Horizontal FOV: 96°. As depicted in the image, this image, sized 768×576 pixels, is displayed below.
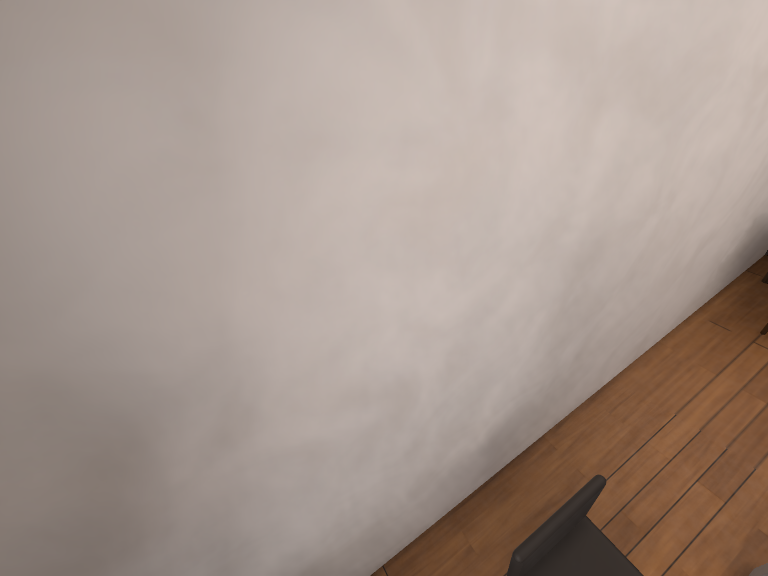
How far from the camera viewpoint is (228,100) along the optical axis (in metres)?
0.47

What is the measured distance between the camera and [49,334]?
1.636 feet

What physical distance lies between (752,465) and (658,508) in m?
0.60

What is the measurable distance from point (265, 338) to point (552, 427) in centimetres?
215.8

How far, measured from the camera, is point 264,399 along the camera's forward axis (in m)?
0.78

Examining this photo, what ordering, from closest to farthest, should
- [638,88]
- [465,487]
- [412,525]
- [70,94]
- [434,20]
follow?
1. [70,94]
2. [434,20]
3. [638,88]
4. [412,525]
5. [465,487]

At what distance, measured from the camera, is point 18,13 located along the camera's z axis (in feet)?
1.13

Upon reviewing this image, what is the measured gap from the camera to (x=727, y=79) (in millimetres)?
1135

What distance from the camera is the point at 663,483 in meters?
1.89

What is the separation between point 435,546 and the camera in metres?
1.85

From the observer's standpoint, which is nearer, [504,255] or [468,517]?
[504,255]

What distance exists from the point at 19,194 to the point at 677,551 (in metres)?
2.65

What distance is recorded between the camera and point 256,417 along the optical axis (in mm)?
799

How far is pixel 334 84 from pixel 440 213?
35.1cm

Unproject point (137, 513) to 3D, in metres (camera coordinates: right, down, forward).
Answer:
(-0.543, 0.497, 0.758)

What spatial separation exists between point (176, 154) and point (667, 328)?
3.11m

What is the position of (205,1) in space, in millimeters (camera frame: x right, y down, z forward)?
(-212, -340, 409)

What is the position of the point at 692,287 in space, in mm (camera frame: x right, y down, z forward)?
(2026, -3, 2260)

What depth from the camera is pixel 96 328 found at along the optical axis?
1.729 ft

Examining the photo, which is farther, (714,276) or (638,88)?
(714,276)

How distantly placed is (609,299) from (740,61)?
3.041 feet

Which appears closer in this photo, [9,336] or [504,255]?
[9,336]

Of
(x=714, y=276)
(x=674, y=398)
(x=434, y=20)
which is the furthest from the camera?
(x=714, y=276)
